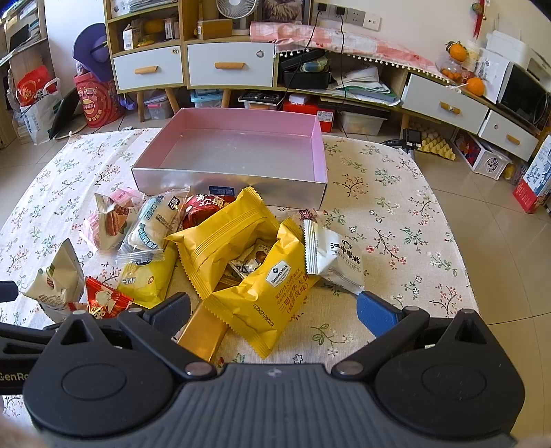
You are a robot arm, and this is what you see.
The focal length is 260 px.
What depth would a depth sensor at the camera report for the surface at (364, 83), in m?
0.899 m
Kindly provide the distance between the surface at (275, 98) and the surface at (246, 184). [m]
0.885 m
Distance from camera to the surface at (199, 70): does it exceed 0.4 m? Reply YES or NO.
YES
